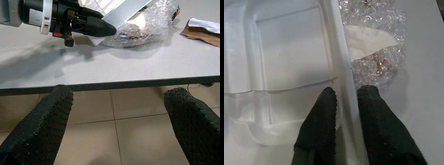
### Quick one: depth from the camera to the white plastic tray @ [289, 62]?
4.9 inches.

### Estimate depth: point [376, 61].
4.1 inches.

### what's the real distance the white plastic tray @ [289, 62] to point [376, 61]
3.0 inches.

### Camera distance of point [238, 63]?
5.0 inches.

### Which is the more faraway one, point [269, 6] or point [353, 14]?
Point [269, 6].

